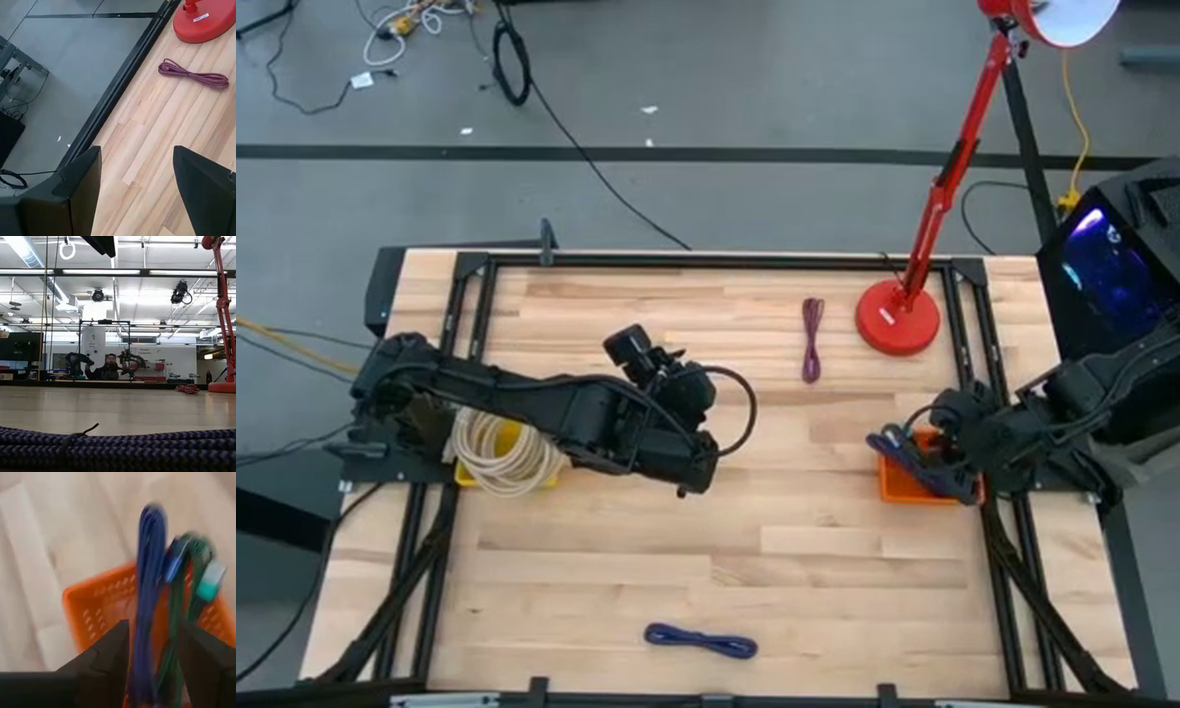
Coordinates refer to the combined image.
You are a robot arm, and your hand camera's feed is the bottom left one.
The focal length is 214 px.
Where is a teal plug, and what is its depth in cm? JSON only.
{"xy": [211, 581], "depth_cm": 13.8}
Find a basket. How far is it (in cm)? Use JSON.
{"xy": [97, 609], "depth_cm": 19.7}
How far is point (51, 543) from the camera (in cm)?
25.9
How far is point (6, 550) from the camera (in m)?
0.269
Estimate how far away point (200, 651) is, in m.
0.077
